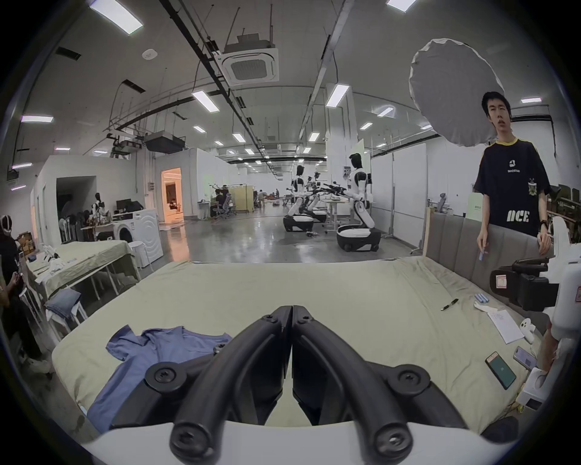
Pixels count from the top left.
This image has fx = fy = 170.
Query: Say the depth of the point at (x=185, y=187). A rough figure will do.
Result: 635cm.
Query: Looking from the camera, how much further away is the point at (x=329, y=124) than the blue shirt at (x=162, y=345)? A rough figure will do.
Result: Just about 510cm.
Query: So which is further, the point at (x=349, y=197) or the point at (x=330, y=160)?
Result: The more distant is the point at (x=330, y=160).
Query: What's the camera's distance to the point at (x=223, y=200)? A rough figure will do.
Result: Close to 695cm.
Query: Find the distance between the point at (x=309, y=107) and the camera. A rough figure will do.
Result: 547cm.
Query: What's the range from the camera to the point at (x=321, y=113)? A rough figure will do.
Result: 614cm or so.
